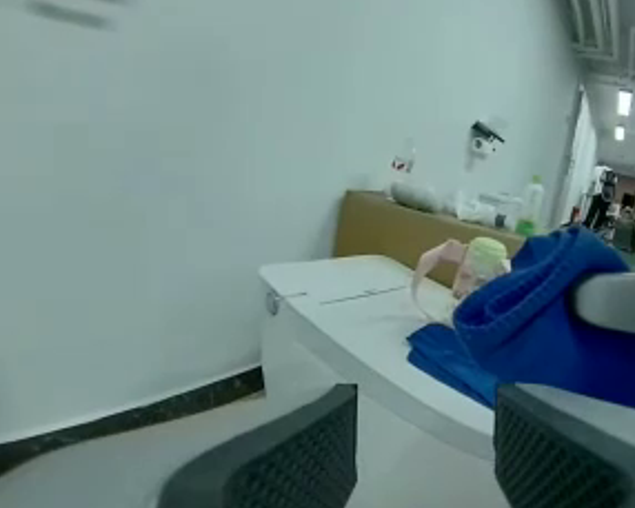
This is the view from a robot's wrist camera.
[request] If I'm looking through this camera, how far away is point column 349, row 154, in inches? Round it. Answer in a sentence.
[reply] The depth of point column 349, row 154 is 42 inches.
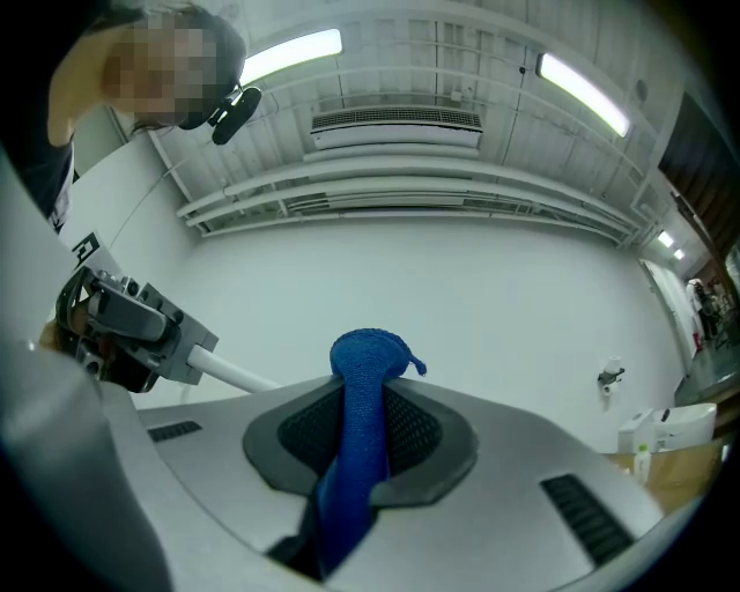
[request] If I'm looking through this camera, how far away is point column 371, row 279, in inches? Round it. Answer in a sentence.
[reply] The depth of point column 371, row 279 is 46 inches.
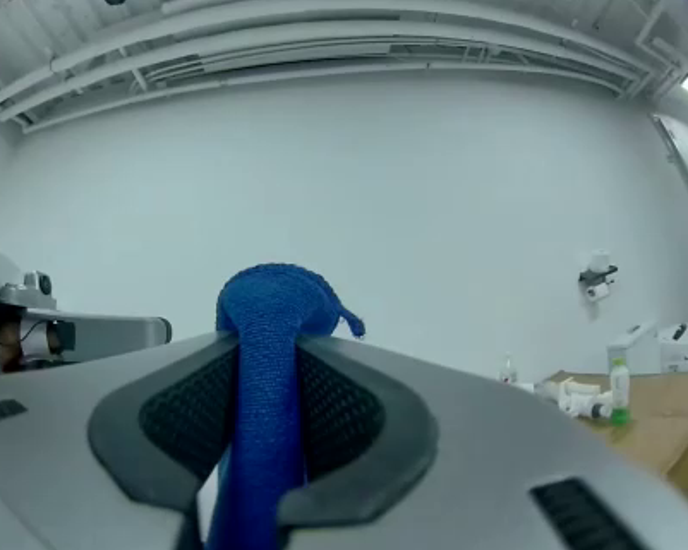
[request] If I'm looking through this camera, how far away is point column 249, row 79, in inches? Round it. Answer in a sentence.
[reply] The depth of point column 249, row 79 is 48 inches.
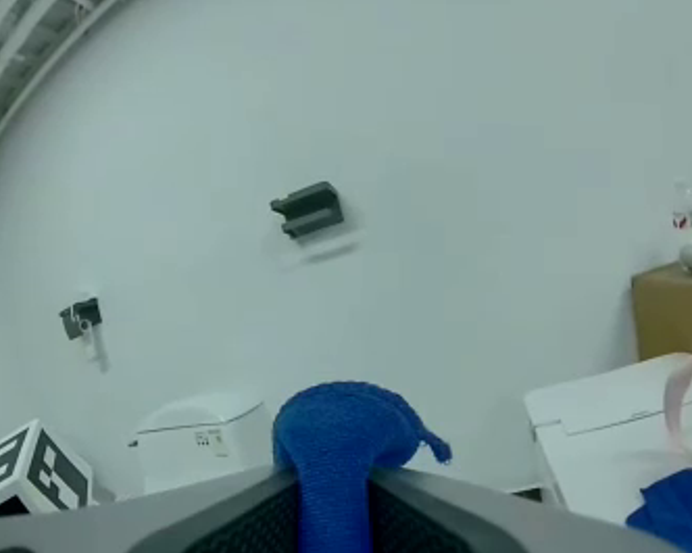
[request] If I'm looking through this camera, how far away is point column 240, row 122, in inches? Round it. Answer in a sentence.
[reply] The depth of point column 240, row 122 is 39 inches.
